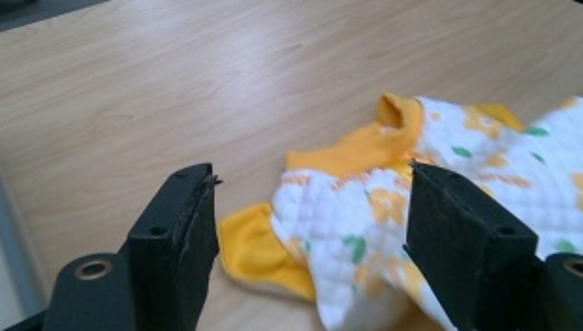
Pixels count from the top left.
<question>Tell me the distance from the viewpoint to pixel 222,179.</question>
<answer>10.5 in, roughly.</answer>
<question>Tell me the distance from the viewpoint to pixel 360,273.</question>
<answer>7.7 in, roughly.</answer>
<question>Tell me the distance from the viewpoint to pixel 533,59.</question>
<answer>15.2 in, roughly.</answer>
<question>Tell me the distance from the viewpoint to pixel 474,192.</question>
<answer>3.3 in, roughly.</answer>
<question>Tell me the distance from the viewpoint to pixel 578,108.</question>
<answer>9.5 in, roughly.</answer>
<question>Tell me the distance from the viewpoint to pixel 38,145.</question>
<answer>10.8 in, roughly.</answer>
